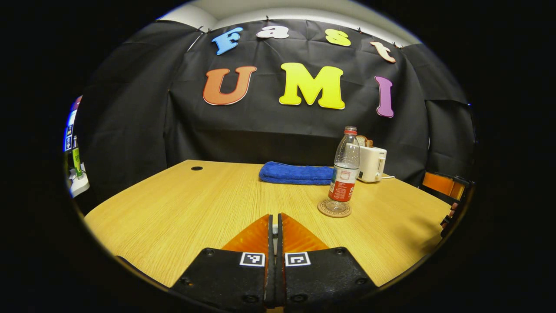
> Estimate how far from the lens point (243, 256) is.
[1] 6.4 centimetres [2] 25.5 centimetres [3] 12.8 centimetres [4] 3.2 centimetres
1
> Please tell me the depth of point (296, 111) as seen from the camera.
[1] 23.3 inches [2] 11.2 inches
1
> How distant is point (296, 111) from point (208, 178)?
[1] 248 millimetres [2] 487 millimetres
2
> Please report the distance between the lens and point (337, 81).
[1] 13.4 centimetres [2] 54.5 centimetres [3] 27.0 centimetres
2
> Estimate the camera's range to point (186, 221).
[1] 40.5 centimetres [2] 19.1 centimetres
2
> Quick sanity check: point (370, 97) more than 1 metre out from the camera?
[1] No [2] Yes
1
